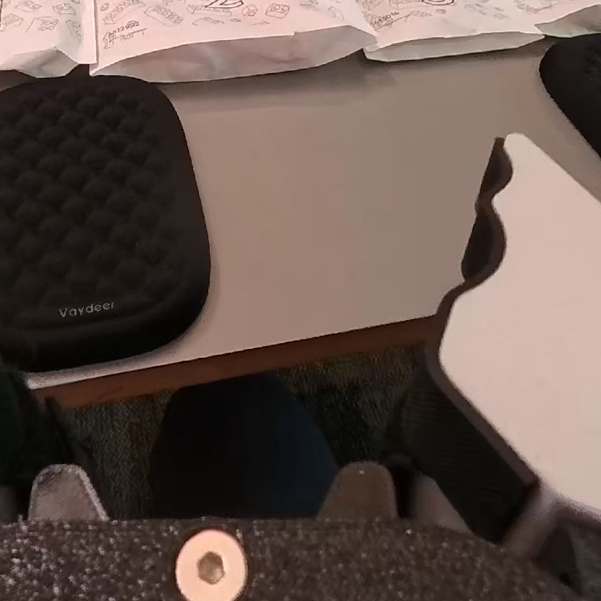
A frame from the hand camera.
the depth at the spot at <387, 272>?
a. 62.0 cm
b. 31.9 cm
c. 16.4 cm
b
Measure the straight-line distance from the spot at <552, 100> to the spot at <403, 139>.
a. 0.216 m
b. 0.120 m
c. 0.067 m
b
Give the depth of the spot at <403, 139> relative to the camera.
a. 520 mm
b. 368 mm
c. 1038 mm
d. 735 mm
b
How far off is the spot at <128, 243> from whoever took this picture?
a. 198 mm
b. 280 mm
b
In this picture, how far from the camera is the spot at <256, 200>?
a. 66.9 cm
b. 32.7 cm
b
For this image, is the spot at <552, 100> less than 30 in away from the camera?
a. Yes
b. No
a
